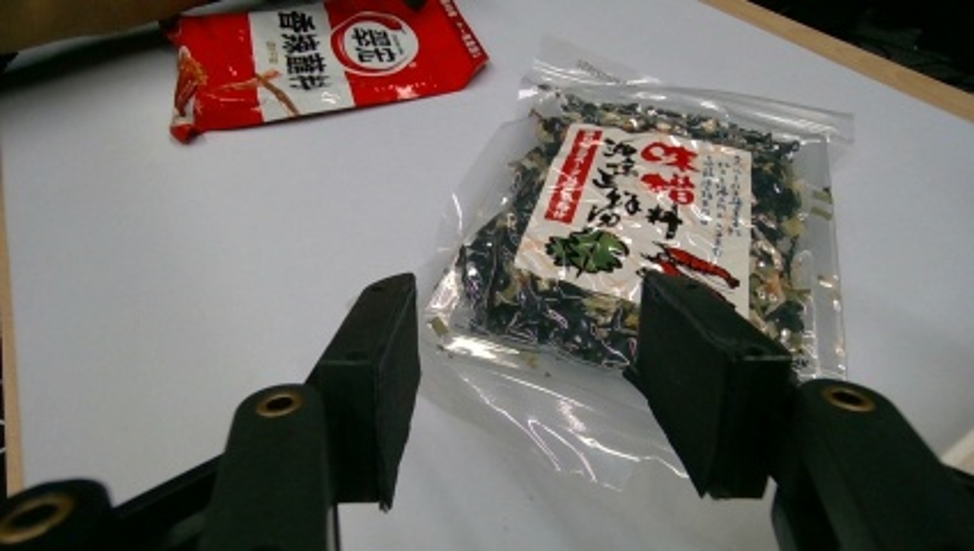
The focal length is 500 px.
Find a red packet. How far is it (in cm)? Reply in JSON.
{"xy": [315, 58], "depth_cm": 35.8}
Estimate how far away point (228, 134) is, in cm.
31.4
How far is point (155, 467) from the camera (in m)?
0.185
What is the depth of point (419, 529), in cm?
17.0
